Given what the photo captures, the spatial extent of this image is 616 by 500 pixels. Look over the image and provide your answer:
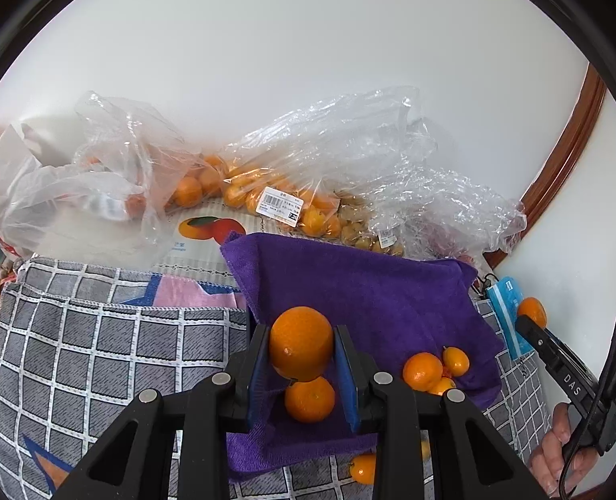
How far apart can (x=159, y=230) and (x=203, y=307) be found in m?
0.114

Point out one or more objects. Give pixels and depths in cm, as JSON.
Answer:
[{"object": "purple cloth", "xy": [364, 287], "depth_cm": 29.5}, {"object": "grey checked cover", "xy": [105, 351], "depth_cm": 14.1}, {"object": "small orange mandarin", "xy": [300, 347], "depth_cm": 10.0}]

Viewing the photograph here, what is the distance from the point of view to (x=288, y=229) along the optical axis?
0.314 metres

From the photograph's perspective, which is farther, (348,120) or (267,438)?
(348,120)

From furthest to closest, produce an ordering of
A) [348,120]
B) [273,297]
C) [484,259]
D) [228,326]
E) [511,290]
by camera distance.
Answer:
[484,259] → [511,290] → [348,120] → [273,297] → [228,326]

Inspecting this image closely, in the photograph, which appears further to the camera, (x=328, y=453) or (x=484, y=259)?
(x=484, y=259)

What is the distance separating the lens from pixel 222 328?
196mm

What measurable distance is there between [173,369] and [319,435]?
5.16 inches

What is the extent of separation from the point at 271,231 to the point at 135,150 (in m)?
0.197

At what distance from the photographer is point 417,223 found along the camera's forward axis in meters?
0.327

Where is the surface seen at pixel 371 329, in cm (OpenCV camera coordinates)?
(6.9, 8.6, 25.2)

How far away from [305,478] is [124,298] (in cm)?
22.3

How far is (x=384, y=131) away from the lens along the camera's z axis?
0.965 feet

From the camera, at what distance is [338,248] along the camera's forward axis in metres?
0.279

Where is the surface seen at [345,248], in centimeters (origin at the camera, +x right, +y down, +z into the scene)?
(4.3, -0.2, 28.3)

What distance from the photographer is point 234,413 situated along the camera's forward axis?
2.35 inches

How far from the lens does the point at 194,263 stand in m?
0.236

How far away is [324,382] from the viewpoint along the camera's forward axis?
169mm
